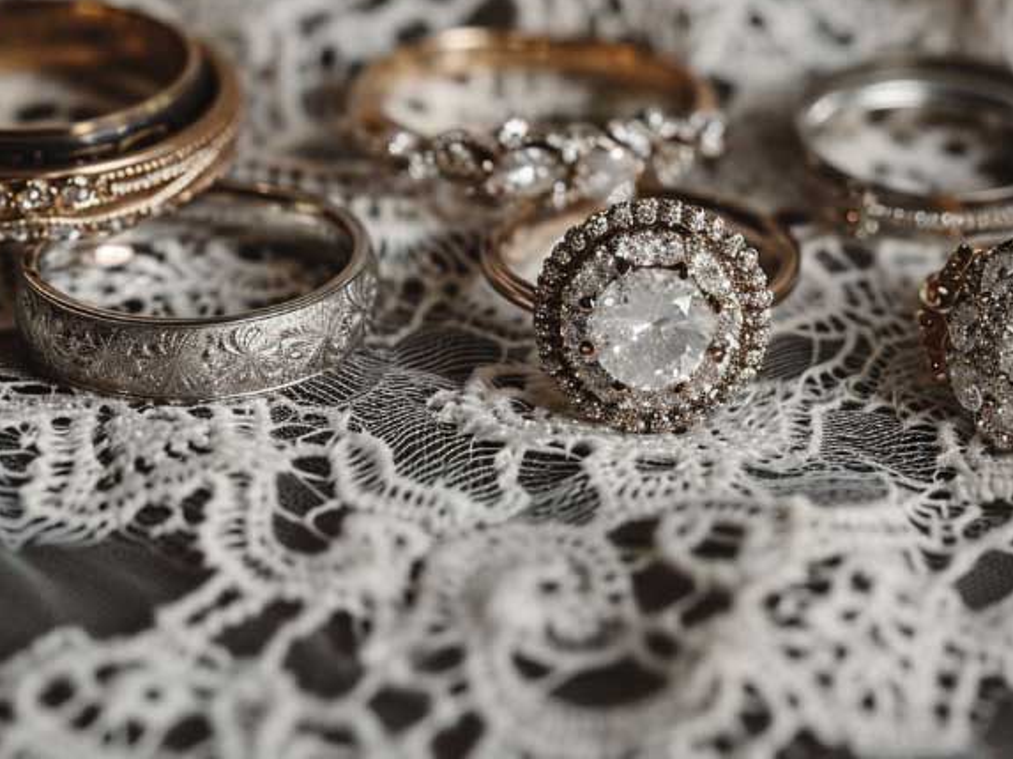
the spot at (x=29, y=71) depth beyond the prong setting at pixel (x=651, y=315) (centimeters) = 3
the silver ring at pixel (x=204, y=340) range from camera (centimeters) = 12
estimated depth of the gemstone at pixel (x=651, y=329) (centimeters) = 12
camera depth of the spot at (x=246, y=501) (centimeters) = 12
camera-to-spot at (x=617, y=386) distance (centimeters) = 12
